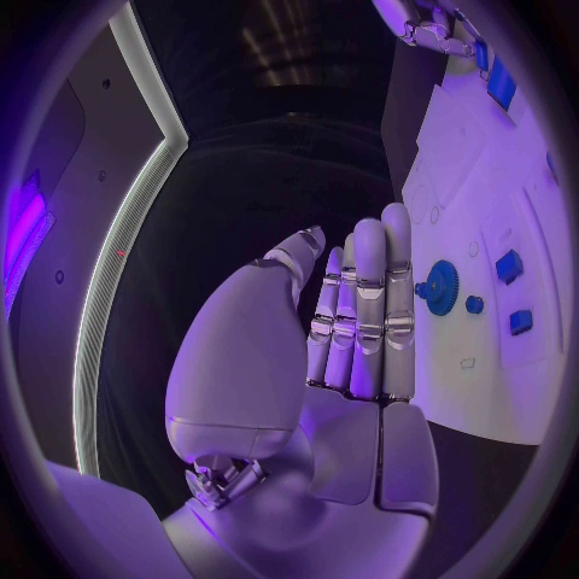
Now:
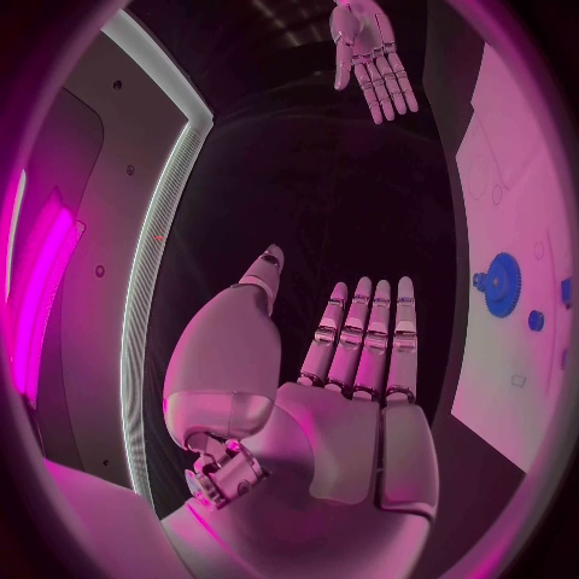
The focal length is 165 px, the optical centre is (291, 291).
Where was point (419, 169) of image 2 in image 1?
[374, 204]
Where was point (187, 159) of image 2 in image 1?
[158, 178]
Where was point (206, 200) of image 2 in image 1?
[173, 222]
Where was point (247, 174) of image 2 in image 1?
[215, 200]
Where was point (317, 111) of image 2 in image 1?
[286, 149]
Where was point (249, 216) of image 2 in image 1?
[213, 241]
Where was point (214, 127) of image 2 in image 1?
[188, 150]
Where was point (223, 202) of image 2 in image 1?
[189, 225]
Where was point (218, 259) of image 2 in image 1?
[181, 282]
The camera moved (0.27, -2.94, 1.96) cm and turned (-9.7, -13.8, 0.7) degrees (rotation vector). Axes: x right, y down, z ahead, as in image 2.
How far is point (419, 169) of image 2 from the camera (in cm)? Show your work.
Match in image 1: (374, 204)
Lens distortion: too large to triangulate
Estimated depth ≈ 44.8 cm
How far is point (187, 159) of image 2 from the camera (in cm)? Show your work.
Match in image 1: (158, 178)
Lens distortion: too large to triangulate
Estimated depth ≈ 106.2 cm
